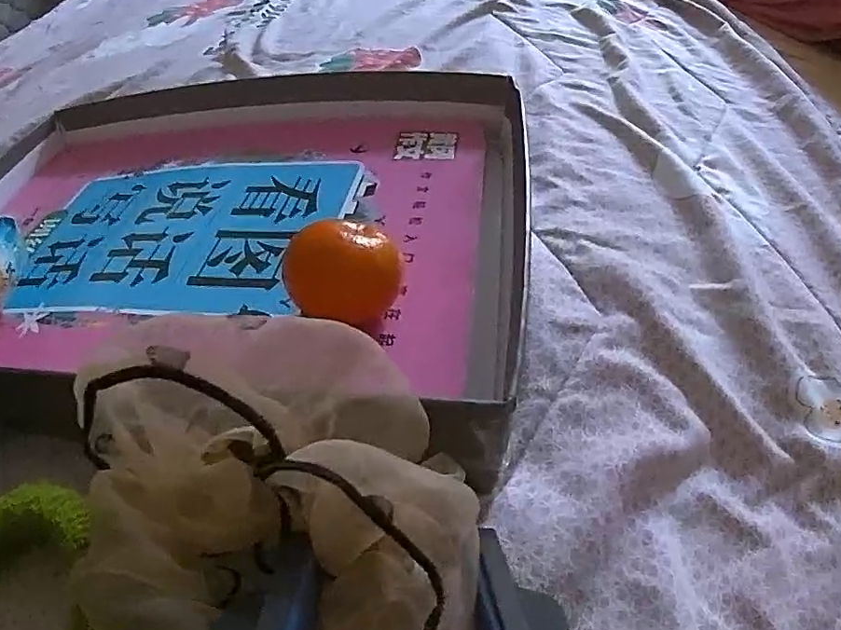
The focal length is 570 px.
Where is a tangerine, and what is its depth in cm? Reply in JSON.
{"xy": [341, 267], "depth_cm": 16.8}
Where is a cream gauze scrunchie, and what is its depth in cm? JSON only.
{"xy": [180, 495], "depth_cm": 10.6}
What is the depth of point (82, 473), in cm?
16.2
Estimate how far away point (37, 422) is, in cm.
16.7
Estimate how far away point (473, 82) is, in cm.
27.1
